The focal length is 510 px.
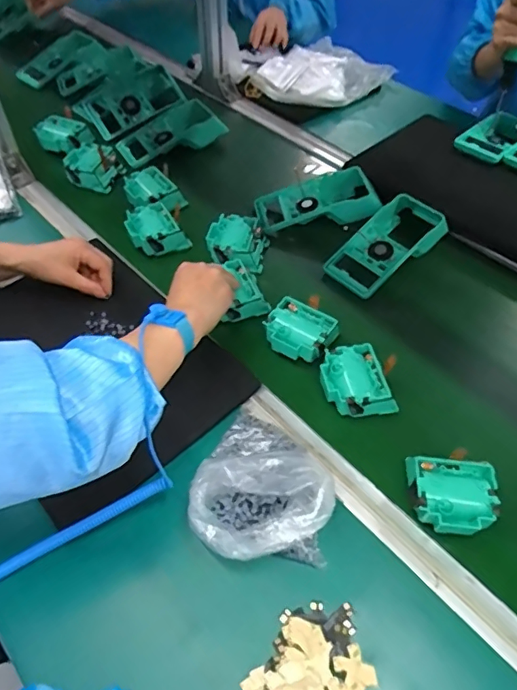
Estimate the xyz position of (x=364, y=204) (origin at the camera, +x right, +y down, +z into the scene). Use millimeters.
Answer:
(158, -210, 763)

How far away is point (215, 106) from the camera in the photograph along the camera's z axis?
3.601ft

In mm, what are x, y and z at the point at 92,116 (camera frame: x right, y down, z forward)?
(-313, -432, 965)

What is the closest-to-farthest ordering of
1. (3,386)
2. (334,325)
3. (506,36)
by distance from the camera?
(3,386), (334,325), (506,36)

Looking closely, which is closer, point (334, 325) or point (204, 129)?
point (334, 325)

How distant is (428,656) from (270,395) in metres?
0.290

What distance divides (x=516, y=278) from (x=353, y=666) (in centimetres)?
54.3

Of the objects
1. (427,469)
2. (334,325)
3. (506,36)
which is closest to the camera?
(427,469)

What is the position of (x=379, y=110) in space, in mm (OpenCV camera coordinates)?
(251, -488, 1062)

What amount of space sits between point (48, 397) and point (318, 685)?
0.303 meters

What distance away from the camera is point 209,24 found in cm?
99.0

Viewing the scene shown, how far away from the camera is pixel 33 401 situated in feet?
1.149

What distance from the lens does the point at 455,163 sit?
0.856 metres

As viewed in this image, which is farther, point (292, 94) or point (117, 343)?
point (292, 94)

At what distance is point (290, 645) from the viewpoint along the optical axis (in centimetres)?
42.2

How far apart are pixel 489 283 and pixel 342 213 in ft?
0.764

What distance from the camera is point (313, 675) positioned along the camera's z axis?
404 millimetres

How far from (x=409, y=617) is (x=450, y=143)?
2.418 feet

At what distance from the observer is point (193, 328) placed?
0.505m

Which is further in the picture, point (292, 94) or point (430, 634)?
point (292, 94)

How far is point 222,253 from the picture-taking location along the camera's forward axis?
0.706m

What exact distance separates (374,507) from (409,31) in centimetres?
160.1

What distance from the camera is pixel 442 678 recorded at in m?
0.411
